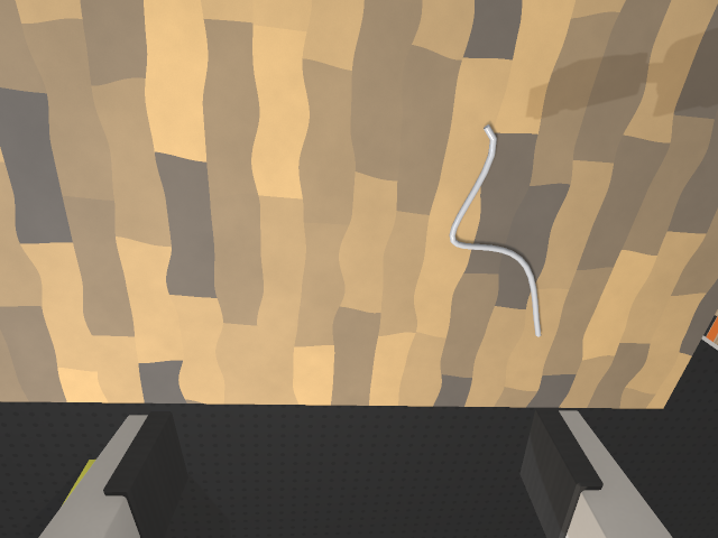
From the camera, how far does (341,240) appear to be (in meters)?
0.397

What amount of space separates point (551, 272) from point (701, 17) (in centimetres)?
24.5

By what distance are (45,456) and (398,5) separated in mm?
2026

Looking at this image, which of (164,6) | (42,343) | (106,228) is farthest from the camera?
(42,343)

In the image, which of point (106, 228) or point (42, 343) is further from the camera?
point (42, 343)

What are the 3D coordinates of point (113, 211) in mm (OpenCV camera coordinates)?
(-219, -52, 367)

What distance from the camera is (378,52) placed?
0.329 m

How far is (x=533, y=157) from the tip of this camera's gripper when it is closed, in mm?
354

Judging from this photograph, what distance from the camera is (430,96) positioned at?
0.347m

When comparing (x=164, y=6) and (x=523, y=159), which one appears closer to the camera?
(x=164, y=6)

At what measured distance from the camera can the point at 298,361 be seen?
456mm

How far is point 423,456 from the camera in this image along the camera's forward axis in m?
1.781

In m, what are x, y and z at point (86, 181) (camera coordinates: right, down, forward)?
(-0.234, -0.076, 0.353)

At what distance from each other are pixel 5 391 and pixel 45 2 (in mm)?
387

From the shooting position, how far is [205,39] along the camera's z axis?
31.5cm

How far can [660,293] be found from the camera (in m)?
0.456

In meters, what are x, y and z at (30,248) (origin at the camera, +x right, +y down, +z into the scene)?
(-0.300, -0.019, 0.375)

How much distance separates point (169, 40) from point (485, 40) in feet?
0.812

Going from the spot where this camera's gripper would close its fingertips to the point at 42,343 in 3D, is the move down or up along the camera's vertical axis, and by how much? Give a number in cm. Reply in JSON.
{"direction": "down", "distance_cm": 3.5}

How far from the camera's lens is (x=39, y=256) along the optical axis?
0.379 m

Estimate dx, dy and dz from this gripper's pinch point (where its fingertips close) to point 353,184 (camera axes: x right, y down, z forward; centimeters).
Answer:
(-0.4, -11.8, 27.7)

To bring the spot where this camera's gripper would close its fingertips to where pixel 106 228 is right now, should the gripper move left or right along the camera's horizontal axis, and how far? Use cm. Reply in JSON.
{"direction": "left", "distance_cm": 22.9}

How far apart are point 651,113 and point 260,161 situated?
1.153 feet

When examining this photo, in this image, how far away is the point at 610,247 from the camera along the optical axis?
0.425m

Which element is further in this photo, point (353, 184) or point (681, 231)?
point (681, 231)

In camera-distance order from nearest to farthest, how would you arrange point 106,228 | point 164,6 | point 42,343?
point 164,6 → point 106,228 → point 42,343

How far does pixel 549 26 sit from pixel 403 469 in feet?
5.990
